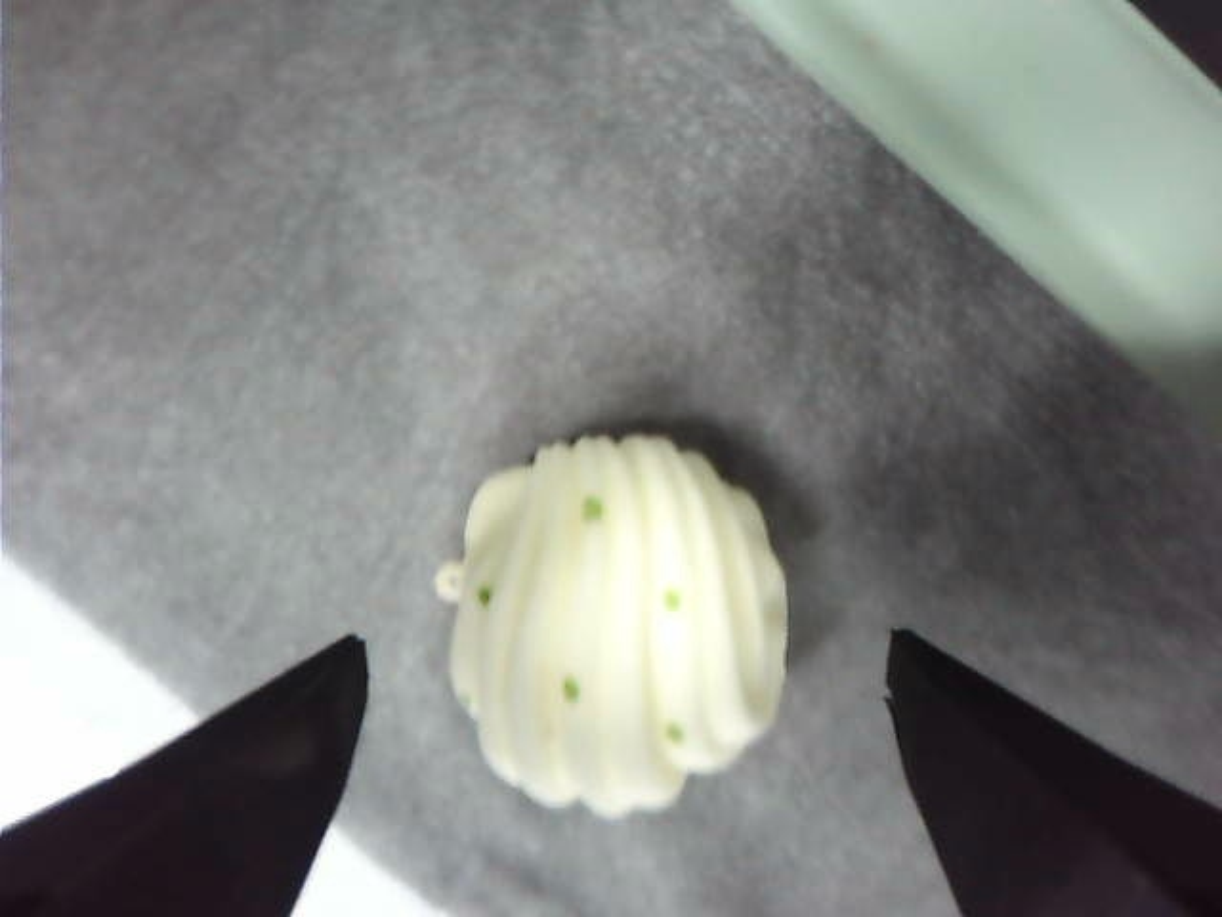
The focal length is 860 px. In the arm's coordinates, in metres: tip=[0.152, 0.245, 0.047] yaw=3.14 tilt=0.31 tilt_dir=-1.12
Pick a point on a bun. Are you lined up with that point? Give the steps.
Bun: at (623, 640)
Where the gripper would land: (633, 662)
Error right in the image ≈ -0.001 m
Error up in the image ≈ 0.004 m
Image right, in the arm's axes = (cos(yaw), sin(yaw)) = (cos(3.14), sin(3.14)) = (-1.000, 0.002)
Image up, in the arm's axes = (-sin(yaw), cos(yaw)) = (-0.002, -1.000)
Move = error right × image right + error up × image up = -0.001 × (-1.000, 0.002) + 0.004 × (-0.002, -1.000) = (0.001, -0.004) m
Goal = tip + move = (0.152, 0.245) + (0.001, -0.004) = (0.153, 0.241) m
Length of the move = √(0.001² + (-0.004)²) = 0.004 m
Lined up (within 0.02 m)? 0.004 < 0.02, so yes
